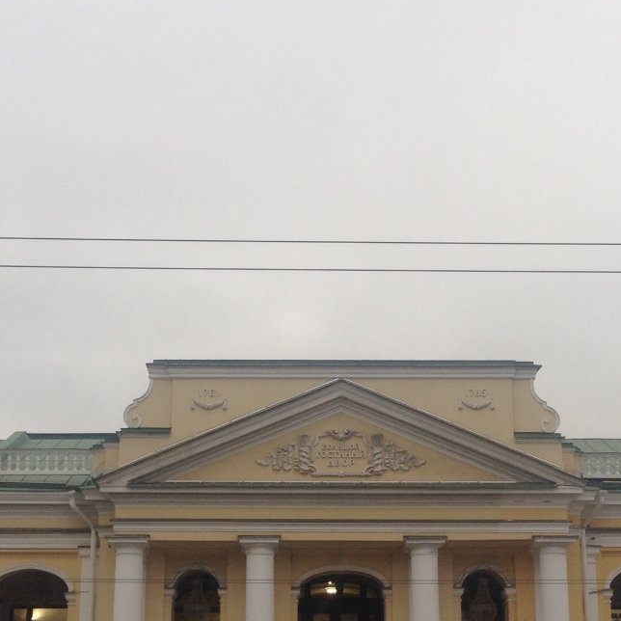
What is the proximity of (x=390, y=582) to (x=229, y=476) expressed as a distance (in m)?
6.08

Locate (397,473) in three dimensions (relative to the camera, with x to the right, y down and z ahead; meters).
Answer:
(2.71, 5.08, 37.55)

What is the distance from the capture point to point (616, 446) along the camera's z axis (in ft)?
149

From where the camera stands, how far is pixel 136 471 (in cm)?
3692

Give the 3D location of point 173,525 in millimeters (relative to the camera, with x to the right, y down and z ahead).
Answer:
(-4164, 6517, 36786)

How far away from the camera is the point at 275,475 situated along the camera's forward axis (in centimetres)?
3741

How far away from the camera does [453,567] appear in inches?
1495

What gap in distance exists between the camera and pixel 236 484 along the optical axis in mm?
36833

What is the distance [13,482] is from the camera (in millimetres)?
39632

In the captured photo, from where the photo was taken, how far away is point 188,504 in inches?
1454

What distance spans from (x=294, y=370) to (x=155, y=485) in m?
5.77

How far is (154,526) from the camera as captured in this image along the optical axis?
3680cm

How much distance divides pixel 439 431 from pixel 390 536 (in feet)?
11.7

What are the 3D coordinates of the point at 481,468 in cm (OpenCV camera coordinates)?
(532, 491, 3757)

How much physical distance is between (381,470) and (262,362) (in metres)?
5.16

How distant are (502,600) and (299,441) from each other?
8226mm

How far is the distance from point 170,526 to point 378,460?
6.67 metres

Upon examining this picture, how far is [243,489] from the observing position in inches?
1451
